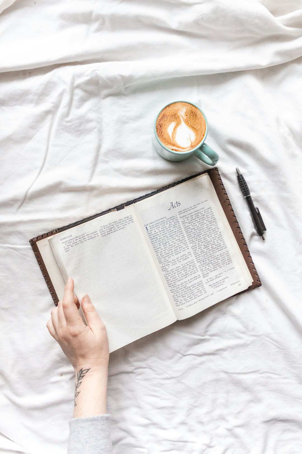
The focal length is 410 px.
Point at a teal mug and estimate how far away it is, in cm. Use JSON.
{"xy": [183, 155], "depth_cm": 68.3}
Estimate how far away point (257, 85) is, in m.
0.74
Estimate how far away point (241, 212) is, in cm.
74.9
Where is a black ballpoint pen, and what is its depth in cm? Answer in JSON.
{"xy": [251, 205], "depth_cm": 74.1}
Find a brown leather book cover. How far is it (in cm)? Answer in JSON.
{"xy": [223, 203], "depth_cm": 73.7}
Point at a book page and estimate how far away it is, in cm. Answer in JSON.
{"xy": [192, 245], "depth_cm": 73.0}
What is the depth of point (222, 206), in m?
0.74
